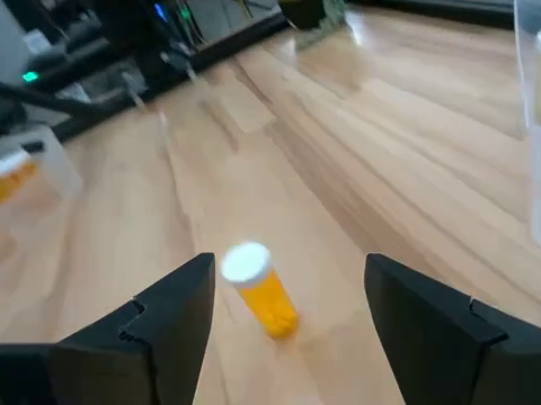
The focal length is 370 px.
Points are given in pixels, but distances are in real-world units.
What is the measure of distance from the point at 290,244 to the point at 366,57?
0.312 meters

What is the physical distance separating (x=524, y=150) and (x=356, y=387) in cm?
20.8

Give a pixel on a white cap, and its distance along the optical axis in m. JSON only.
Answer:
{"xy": [245, 262], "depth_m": 0.189}

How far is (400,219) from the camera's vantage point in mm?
251

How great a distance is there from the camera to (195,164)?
0.405 m

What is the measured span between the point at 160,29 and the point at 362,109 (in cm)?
41.6

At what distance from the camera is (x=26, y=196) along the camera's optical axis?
0.403m

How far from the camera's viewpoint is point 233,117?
46.5 centimetres

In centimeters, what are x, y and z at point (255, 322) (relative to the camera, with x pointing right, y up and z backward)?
(-1.0, -7.4, -22.3)

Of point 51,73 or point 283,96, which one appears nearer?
point 283,96

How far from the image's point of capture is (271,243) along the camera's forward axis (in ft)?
0.895

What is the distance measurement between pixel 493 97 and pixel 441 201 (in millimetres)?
139

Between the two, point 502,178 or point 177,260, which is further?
point 177,260

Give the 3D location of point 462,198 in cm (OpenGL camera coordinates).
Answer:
(12.9, 0.3, -24.7)

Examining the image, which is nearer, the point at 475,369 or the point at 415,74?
the point at 475,369

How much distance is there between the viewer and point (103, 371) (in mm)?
42

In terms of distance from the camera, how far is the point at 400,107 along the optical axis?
0.357 metres

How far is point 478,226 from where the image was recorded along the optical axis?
8.93 inches
